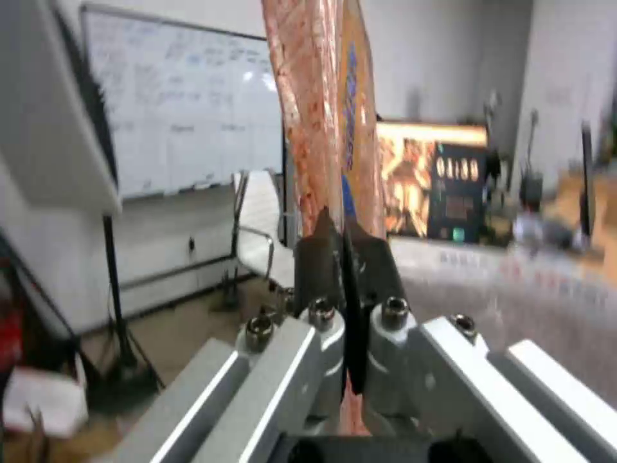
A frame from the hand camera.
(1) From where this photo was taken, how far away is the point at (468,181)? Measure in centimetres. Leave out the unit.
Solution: 126.7
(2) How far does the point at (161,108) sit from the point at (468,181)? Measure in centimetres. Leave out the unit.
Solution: 226.3
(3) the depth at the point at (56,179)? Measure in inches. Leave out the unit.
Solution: 52.4
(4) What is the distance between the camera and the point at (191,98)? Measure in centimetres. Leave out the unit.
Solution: 263.3
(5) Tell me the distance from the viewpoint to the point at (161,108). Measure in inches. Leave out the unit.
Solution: 97.5
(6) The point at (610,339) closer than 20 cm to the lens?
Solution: No.
